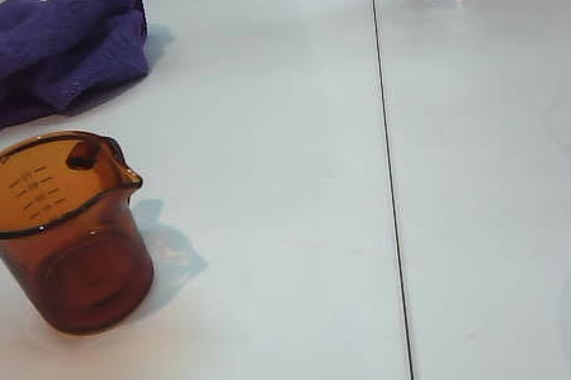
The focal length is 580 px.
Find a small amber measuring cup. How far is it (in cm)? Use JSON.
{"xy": [56, 232], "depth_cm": 19.3}
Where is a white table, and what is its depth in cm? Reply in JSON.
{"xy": [274, 305], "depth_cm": 22.9}
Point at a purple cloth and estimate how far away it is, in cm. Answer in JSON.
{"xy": [47, 48], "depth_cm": 34.2}
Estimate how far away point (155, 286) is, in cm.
24.7
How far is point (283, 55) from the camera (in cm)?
37.5
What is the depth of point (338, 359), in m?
0.21
